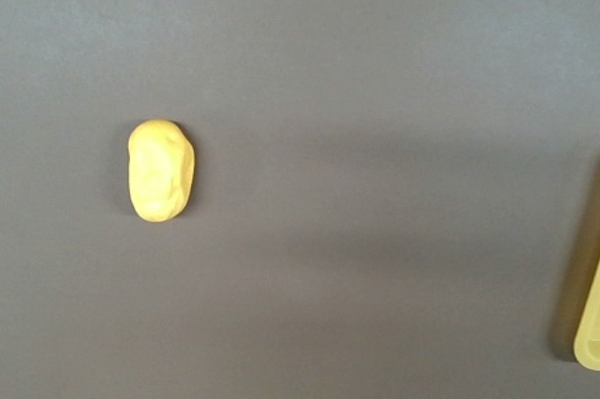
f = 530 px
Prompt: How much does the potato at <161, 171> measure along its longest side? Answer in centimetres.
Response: Approx. 9.1 cm

